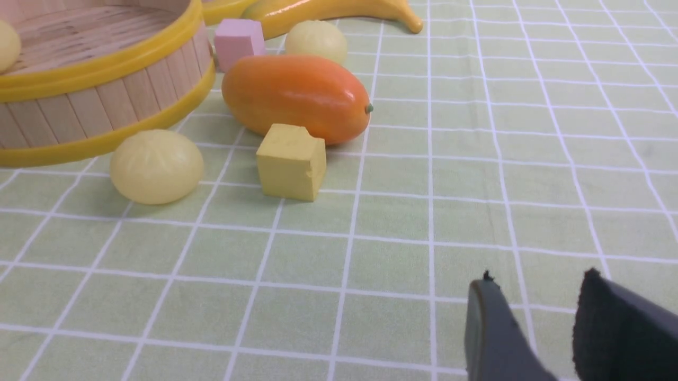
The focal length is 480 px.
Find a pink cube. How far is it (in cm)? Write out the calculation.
Pixel: (239, 35)
Edge pixels: (215, 48), (262, 36)
Size in the image = √((262 − 215)² + (48 − 36)²) = 49 px
True size ≈ 4.2 cm
Depth = focal length × true size / size in the image = 480 × 4.2 / 49 = 41.1 cm
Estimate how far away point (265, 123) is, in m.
0.340
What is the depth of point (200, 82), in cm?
39.5
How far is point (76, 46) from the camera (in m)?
0.422
